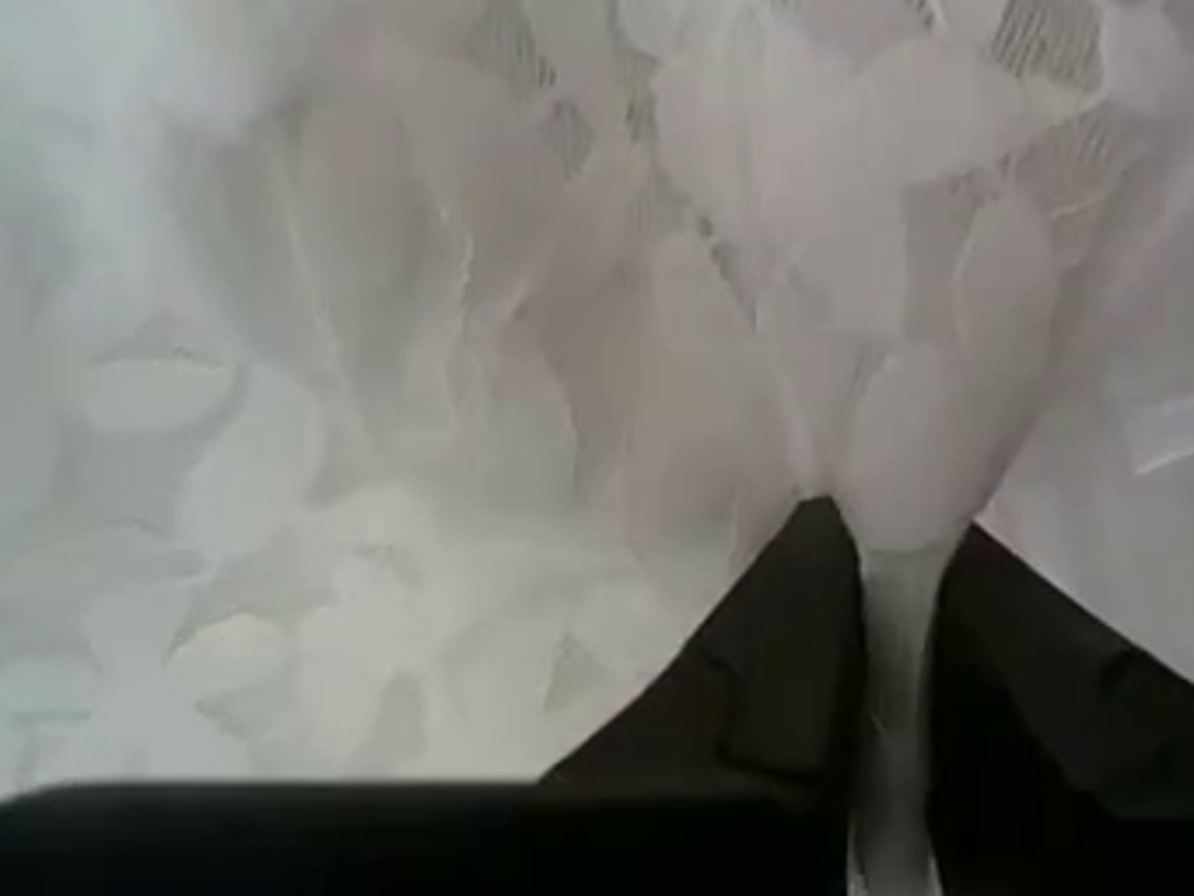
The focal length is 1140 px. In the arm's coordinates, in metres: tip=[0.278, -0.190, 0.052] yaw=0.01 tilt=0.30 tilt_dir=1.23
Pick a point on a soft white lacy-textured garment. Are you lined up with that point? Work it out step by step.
Soft white lacy-textured garment: at (400, 159)
Where the gripper would land: (811, 472)
Gap right in the picture ≈ -0.053 m
Gap up in the picture ≈ 0.042 m
Picture right, in the arm's axes = (cos(yaw), sin(yaw)) = (cos(0.01), sin(0.01)) = (1.000, 0.010)
Picture up, in the arm's axes = (-sin(yaw), cos(yaw)) = (-0.010, 1.000)
Move = gap right · picture right + gap up · picture up = -0.053 · (1.000, 0.010) + 0.042 · (-0.010, 1.000) = (-0.053, 0.041) m
Target = tip + move = (0.278, -0.190) + (-0.053, 0.041) = (0.225, -0.149) m
Distance to move = √((-0.053)² + 0.041²) = 0.067 m
Lined up (within 0.02 m)? 0.067 ≥ 0.02, so no
